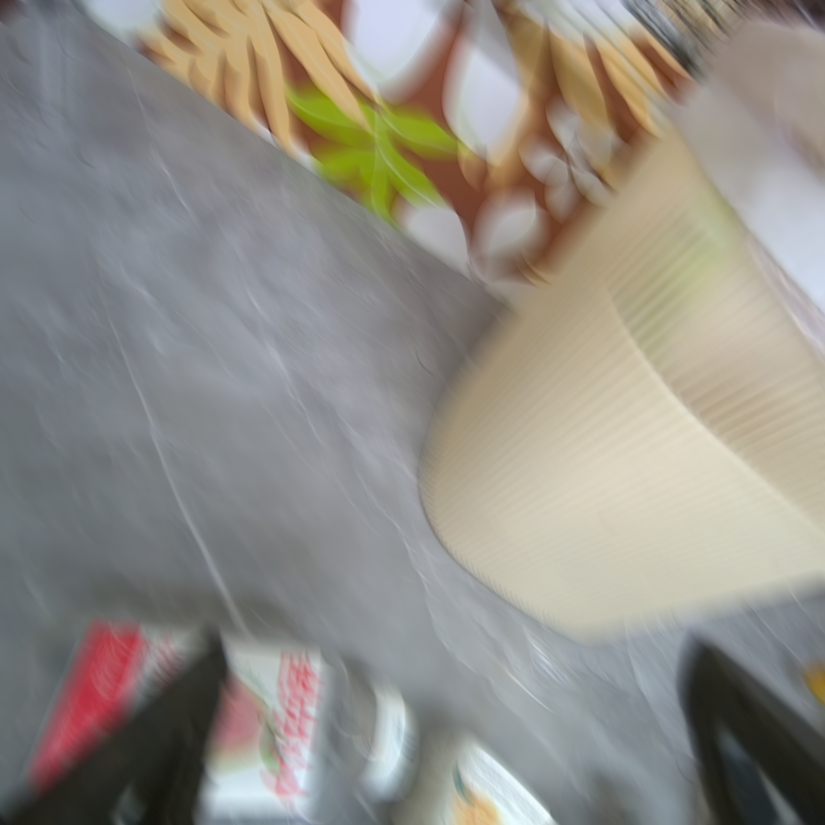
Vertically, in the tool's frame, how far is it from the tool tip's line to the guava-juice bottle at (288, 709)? down: 4.1 in
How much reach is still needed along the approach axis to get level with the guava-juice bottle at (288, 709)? roughly 2.2 in
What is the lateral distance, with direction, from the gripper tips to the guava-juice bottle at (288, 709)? left: 2.7 in
